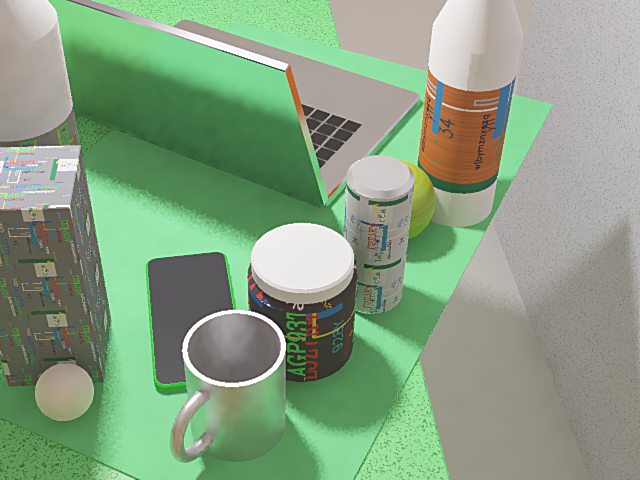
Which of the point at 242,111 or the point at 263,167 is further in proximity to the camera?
the point at 263,167

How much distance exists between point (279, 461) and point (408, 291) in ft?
0.69

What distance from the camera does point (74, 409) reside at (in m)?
0.71

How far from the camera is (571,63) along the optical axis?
1393mm

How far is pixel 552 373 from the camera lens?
155.5 cm

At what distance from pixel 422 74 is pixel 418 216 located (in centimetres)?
31.0

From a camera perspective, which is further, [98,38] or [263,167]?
[263,167]

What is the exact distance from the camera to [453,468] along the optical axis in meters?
1.43

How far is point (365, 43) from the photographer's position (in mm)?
2339

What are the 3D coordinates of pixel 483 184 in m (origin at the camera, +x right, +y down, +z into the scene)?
(0.149, -0.051, 0.883)

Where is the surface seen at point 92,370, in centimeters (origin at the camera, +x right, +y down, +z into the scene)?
(-17.6, 10.1, 74.8)

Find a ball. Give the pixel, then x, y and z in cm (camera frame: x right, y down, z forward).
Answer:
(64, 392), at (-18.6, 11.1, 70.3)

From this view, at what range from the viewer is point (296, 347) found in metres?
0.73

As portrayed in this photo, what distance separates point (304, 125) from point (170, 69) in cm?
13.0

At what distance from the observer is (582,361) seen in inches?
55.87

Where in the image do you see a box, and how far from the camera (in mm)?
(49, 266), 674 mm

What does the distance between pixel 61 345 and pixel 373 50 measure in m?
1.71

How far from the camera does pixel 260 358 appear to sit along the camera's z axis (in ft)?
2.39

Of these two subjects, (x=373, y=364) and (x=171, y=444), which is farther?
(x=373, y=364)
